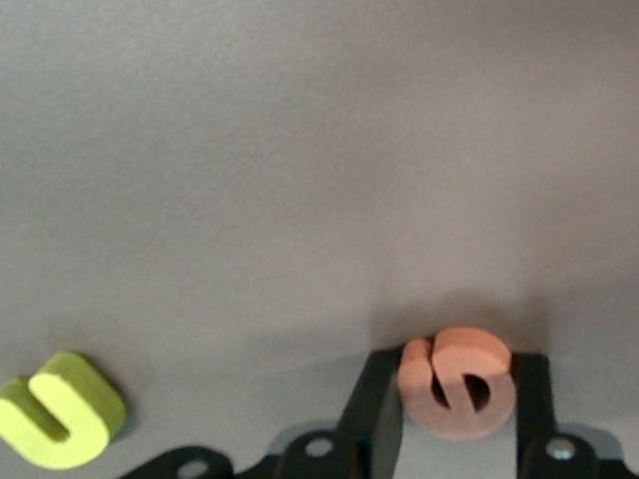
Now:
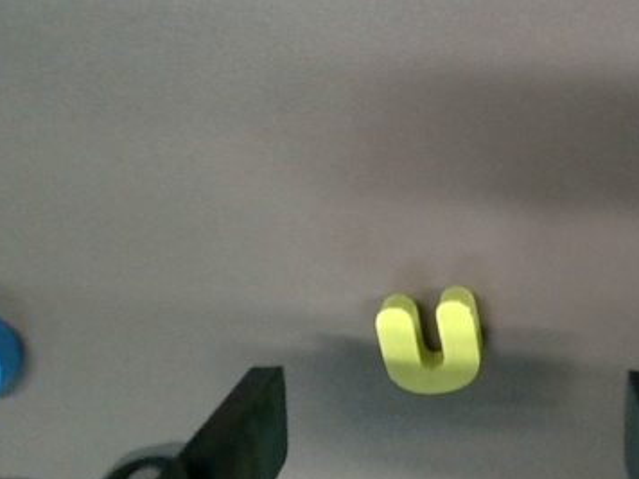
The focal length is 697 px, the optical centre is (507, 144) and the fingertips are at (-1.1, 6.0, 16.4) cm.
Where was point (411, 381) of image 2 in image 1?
[51, 459]
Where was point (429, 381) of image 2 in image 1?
[68, 455]
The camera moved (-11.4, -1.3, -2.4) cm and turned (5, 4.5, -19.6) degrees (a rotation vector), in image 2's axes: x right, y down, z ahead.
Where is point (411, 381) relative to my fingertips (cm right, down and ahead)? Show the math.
Same point in image 1: (51, 459)
Lens distortion: small
Without the rotation = (51, 459) rotated by (-5, -4.5, 19.6) degrees = (-150, 355)
Disparity in x = -150 - 411 = -561 px
Pixels from centre = -150 - 507 = -657 px
Depth = (focal length × move right - pixels from centre × move ahead) / disparity = (697 × (-11.4) - (-657) × (-2.4)) / (-561) = (-7945.8 - 1576.8) / (-561) = -9522.6 / (-561) = 17.0 cm
Right of the camera = (x - centre x) × depth / focal length = (411 - 507) × 17.0 / 697 = -2.3 cm
Down from the camera = (y - centre y) × depth / focal length = (381 - 144) × 17.0 / 697 = 5.8 cm
Offset = (right, down, depth) - fingertips = (-2.3, 5.8, 17.0) - (-1.1, 6.0, 16.4) = (-1.2, -0.2, 0.6) cm
Is that point where the fingertips would close? maybe
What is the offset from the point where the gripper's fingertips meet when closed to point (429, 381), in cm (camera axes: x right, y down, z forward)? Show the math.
Same point in image 1: (68, 455)
Lens distortion: small
Without the rotation = (68, 455) rotated by (-5, -4.5, 19.6) degrees = (-129, 357)
Disparity in x = -129 - 429 = -558 px
Pixels from centre = -129 - 507 = -636 px
Depth = (focal length × move right - pixels from centre × move ahead) / disparity = (697 × (-11.4) - (-636) × (-2.4)) / (-558) = (-7945.8 - 1526.4) / (-558) = -9472.2 / (-558) = 17.0 cm
Right of the camera = (x - centre x) × depth / focal length = (429 - 507) × 17.0 / 697 = -1.9 cm
Down from the camera = (y - centre y) × depth / focal length = (381 - 144) × 17.0 / 697 = 5.8 cm
Offset = (right, down, depth) - fingertips = (-1.9, 5.8, 17.0) - (-1.1, 6.0, 16.4) = (-0.8, -0.2, 0.6) cm
Is that point where the fingertips would close? maybe
